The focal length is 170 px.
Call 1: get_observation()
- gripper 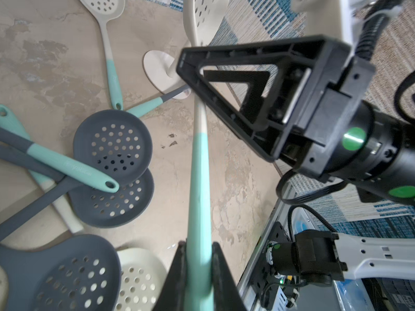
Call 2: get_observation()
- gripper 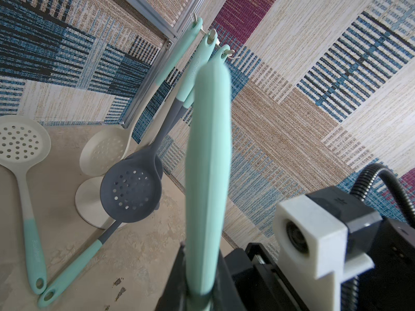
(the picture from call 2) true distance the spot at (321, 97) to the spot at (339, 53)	11.0 cm
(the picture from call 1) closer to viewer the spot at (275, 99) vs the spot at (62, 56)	the spot at (275, 99)
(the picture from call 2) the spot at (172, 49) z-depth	62.5 cm
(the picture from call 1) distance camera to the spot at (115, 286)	18.1 cm
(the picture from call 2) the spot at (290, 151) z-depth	55.6 cm
